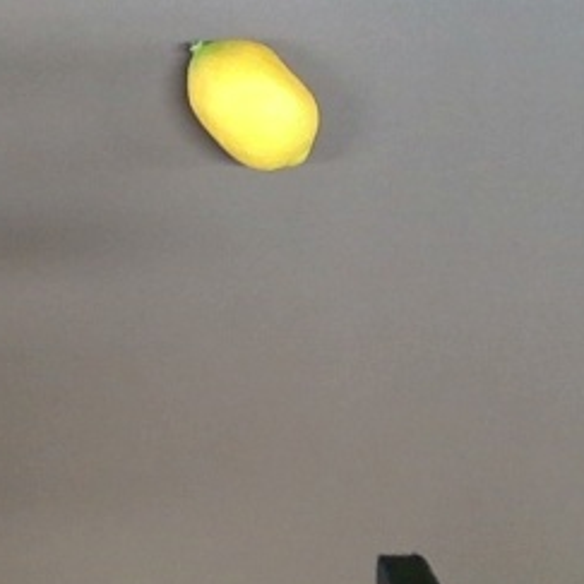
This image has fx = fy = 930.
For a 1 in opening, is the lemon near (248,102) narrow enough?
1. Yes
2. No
2
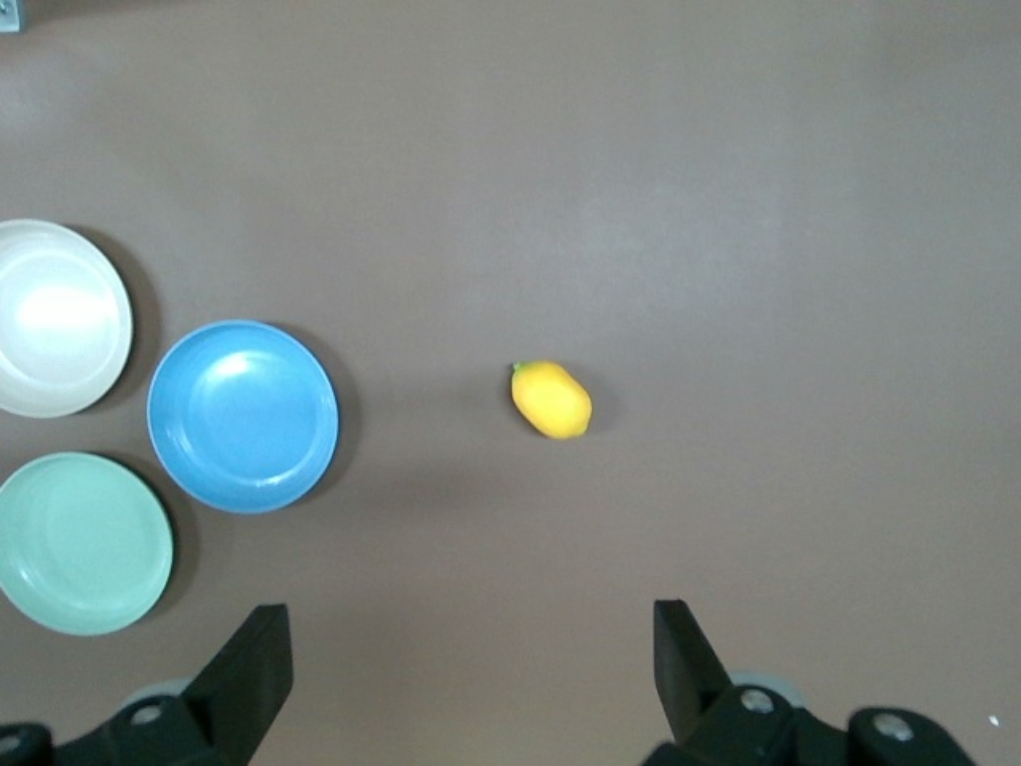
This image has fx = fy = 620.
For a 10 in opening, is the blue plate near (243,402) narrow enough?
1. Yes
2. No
1
